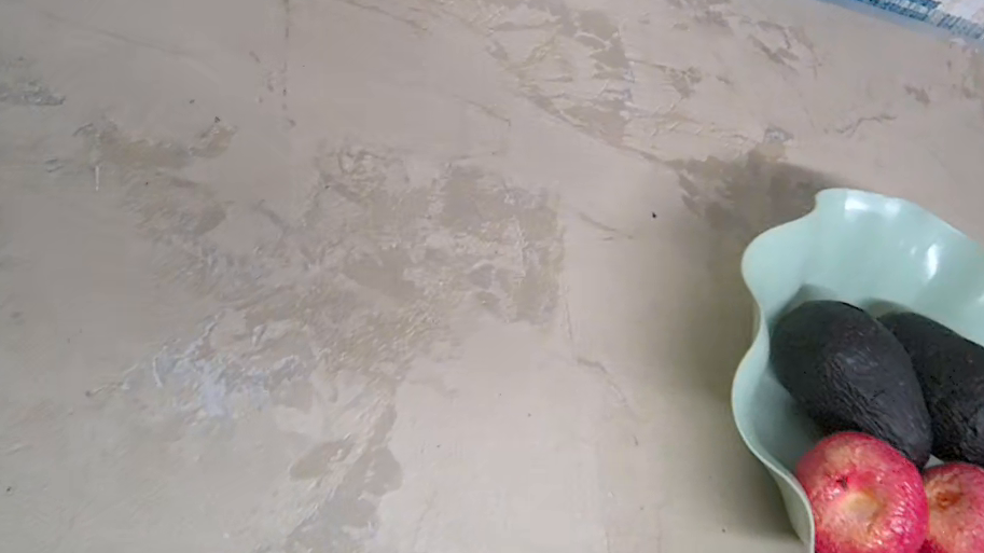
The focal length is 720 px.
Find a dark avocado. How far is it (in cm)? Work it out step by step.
Position in the image: (836, 357)
Endpoints: (815, 423), (902, 346)
Size in the image = sqrt((902 - 815)^2 + (423 - 346)^2) = 116 px
Real size: about 5.7 cm
Distance from the camera = focal length * real size / size in the image = 720 * 5.7 / 116 = 35.4 cm
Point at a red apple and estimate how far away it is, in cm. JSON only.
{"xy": [865, 492], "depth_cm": 33.4}
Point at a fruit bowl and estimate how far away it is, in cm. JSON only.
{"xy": [873, 249], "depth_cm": 41.4}
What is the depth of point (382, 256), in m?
0.372
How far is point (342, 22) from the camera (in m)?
0.432
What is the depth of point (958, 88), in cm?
58.7
